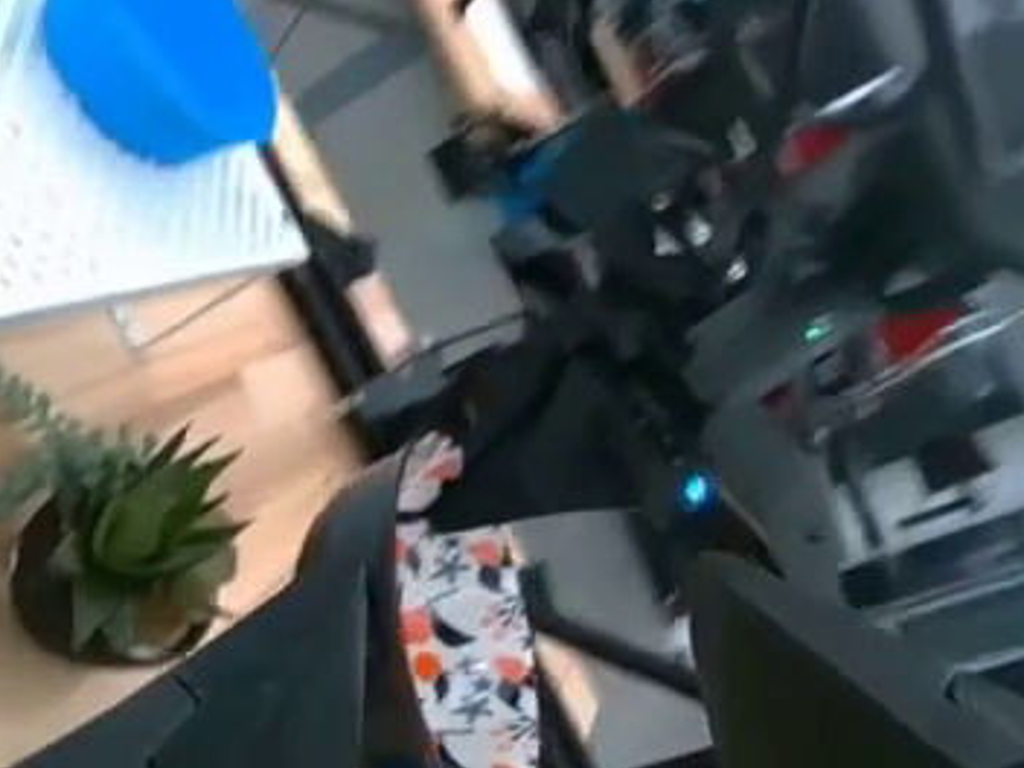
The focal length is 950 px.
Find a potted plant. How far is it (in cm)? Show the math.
Pixel: (123, 562)
Endpoints: (34, 639), (108, 433)
Apparent size = sqrt((108 - 34)^2 + (639 - 433)^2) = 219 px
Physical size: about 10.1 cm
Distance = focal length * physical size / apparent size = 950 * 10.1 / 219 = 43.8 cm
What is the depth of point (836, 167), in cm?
28.3
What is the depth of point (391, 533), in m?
0.240
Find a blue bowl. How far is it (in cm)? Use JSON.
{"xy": [193, 106], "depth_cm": 41.7}
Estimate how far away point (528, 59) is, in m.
2.326
